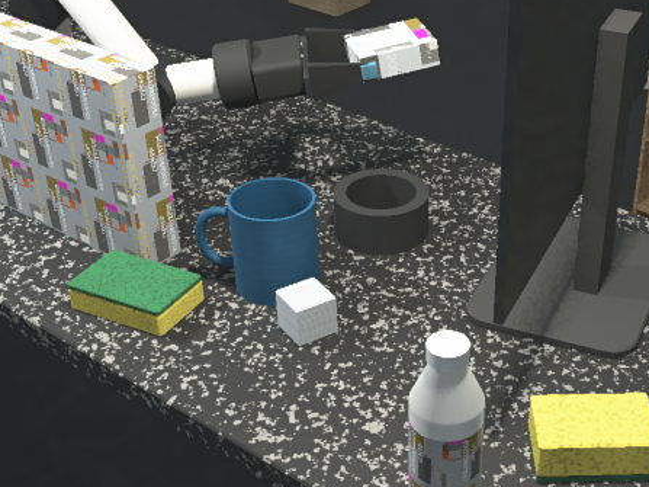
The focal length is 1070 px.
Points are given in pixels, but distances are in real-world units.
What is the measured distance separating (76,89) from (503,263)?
1.572 ft

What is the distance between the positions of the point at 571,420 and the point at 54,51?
2.005 ft

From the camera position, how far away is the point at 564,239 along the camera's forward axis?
3.684 feet

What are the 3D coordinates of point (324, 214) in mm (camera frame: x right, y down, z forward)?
(0, -32, 1207)

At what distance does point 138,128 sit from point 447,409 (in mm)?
470

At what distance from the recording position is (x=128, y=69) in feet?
3.407

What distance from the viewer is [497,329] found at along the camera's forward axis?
39.57 inches

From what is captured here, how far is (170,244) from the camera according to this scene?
1136 mm

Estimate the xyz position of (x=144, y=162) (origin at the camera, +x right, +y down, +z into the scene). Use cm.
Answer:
(-17.3, -7.9, 107.2)

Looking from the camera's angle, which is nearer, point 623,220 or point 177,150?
point 623,220

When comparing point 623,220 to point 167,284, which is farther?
point 623,220

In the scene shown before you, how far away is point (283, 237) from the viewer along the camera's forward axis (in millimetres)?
1019

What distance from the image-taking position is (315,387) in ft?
3.120

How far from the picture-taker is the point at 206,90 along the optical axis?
1.180 metres

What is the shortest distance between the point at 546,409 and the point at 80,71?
0.534 m

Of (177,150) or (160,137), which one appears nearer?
(160,137)

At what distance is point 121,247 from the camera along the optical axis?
112.8 centimetres
